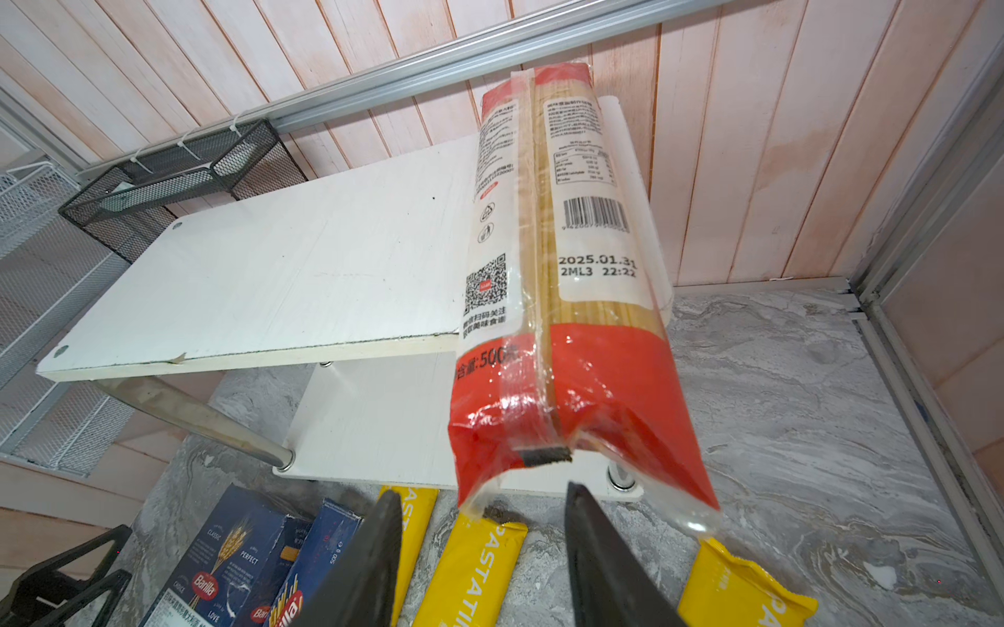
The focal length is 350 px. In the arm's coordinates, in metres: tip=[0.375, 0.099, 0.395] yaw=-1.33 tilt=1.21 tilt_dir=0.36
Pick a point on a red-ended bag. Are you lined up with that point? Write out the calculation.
Red-ended bag: at (598, 379)
Going straight down, the gripper lands at: (598, 612)
Offset right in the image ≈ 0.037 m
Offset up in the image ≈ 0.035 m
Image right, in the arm's axes = (cos(yaw), sin(yaw)) = (cos(-1.33), sin(-1.33)) = (0.238, -0.971)
Image up, in the arm's axes = (-sin(yaw), cos(yaw)) = (0.971, 0.238)
Move = offset right × image right + offset up × image up = 0.037 × (0.238, -0.971) + 0.035 × (0.971, 0.238) = (0.043, -0.028) m
New position = tip + move = (0.375, 0.099) + (0.043, -0.028) = (0.418, 0.071) m
Length of the move = √(0.043² + (-0.028)²) = 0.051 m
Lined up (within 0.02 m)? 0.051 ≥ 0.02, so no
